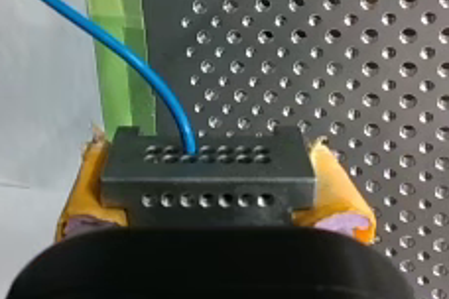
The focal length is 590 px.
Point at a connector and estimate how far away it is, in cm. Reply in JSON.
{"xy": [211, 156], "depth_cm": 12.0}
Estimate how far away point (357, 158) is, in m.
0.371
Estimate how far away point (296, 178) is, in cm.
11.2
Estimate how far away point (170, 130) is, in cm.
41.2
